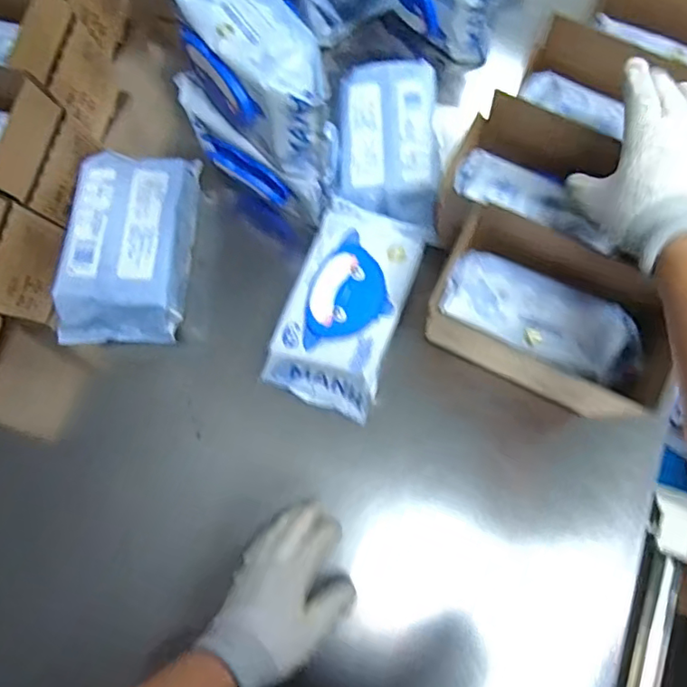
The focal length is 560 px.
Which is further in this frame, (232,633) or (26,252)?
(26,252)

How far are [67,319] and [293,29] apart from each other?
33.5 cm

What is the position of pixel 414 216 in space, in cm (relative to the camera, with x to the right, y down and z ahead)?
(7.7, -13.3, 58.2)

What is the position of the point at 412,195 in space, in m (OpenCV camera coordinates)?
(0.074, -0.153, 0.573)

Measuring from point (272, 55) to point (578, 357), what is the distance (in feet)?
1.181

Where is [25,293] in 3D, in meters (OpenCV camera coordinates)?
(-0.307, -0.050, 0.576)

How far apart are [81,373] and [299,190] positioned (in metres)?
0.384

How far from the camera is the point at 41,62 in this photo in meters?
0.547

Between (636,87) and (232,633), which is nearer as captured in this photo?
(636,87)

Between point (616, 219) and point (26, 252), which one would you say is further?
point (26, 252)

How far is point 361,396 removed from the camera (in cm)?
54.6

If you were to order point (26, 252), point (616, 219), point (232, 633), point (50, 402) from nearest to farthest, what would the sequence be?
point (616, 219)
point (232, 633)
point (26, 252)
point (50, 402)

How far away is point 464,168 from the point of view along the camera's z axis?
535 mm

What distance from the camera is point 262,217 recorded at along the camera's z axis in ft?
2.337

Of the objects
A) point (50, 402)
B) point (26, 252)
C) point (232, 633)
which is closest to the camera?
point (232, 633)

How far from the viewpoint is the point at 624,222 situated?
1.194 feet

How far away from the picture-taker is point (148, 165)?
0.573m

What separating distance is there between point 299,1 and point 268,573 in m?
0.594

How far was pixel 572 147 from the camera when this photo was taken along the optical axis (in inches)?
19.62

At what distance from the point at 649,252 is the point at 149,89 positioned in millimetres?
682

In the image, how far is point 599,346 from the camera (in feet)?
1.568

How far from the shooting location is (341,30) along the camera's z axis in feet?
2.216

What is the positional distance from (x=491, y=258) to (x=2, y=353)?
50.8 cm
